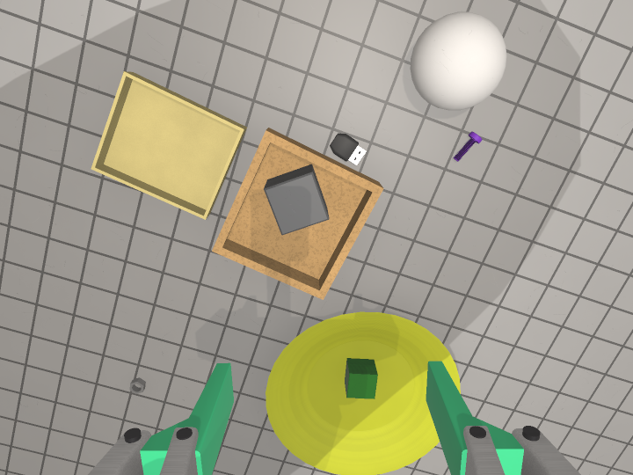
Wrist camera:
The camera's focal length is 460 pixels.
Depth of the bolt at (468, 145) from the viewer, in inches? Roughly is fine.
15 in

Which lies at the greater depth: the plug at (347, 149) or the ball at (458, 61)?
the plug

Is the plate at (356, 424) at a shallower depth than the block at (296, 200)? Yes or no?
no

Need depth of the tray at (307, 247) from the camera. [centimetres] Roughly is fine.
41 cm

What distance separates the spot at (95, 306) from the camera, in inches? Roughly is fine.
17 in

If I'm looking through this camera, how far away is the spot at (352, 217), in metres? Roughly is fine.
0.40 m

